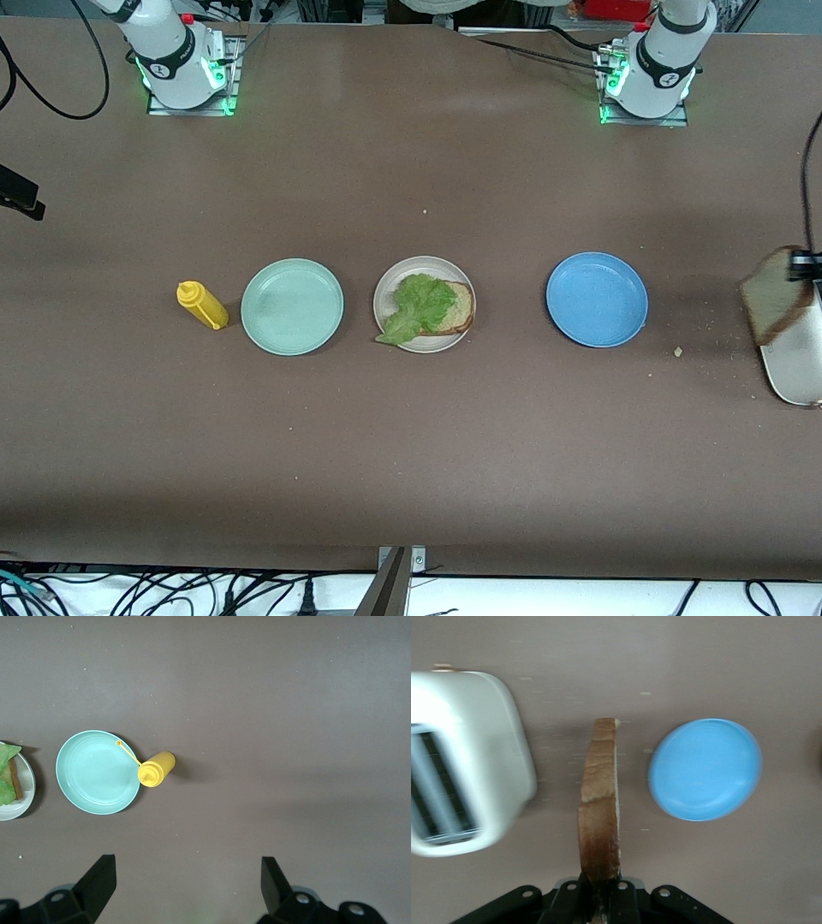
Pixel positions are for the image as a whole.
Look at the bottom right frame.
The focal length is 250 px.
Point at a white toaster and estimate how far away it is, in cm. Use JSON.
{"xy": [466, 760], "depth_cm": 27.6}
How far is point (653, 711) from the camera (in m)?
0.430
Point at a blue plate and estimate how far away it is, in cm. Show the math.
Pixel: (704, 770)
Edges: (705, 718), (705, 821)
Size in the image = 821 - 718 = 103 px
True size ≈ 19.9 cm
Distance from the camera = focal length × true size / size in the image = 250 × 19.9 / 103 = 48.3 cm
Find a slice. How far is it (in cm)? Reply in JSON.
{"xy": [601, 799], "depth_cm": 12.4}
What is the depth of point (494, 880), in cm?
53.5
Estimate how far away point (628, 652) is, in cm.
39.5
